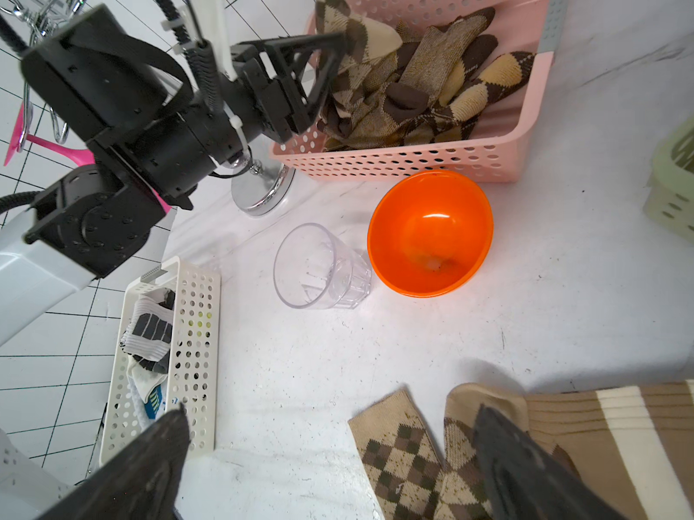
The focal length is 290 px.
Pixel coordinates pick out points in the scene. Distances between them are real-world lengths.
Input: Please estimate how far point <269, 174> lies from point <647, 216>.
Output: Around 445 mm.
Input: Which is the more faraway one, point <649, 330> or point <269, 174>?
Output: Point <269, 174>.
Input: What's the distance from my viewpoint to point <332, 157>?
Output: Around 327 mm.
Input: How far from the camera would you say point <647, 216> is?
Output: Around 235 mm.
